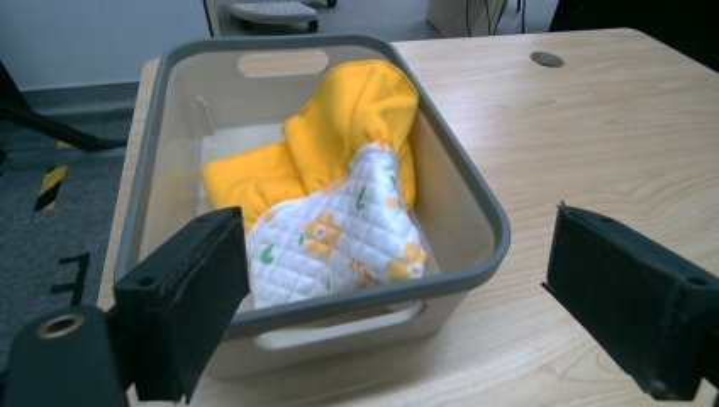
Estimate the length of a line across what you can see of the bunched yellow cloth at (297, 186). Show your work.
Physical span ≈ 14.7 cm
Opposite edges: (212, 203), (410, 165)
Span in the image = √((410 - 212)² + (203 - 165)²) = 202 px
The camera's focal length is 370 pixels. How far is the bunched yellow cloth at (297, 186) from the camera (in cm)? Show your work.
Distance from the camera = focal length × physical span / span in the image = 370 × 14.7 / 202 = 26.9 cm
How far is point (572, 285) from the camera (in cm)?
8.7
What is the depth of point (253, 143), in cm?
36.0
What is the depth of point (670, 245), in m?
0.313
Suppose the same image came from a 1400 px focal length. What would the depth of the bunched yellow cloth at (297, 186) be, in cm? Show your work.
Distance from the camera = focal length × physical span / span in the image = 1400 × 14.7 / 202 = 101.9 cm
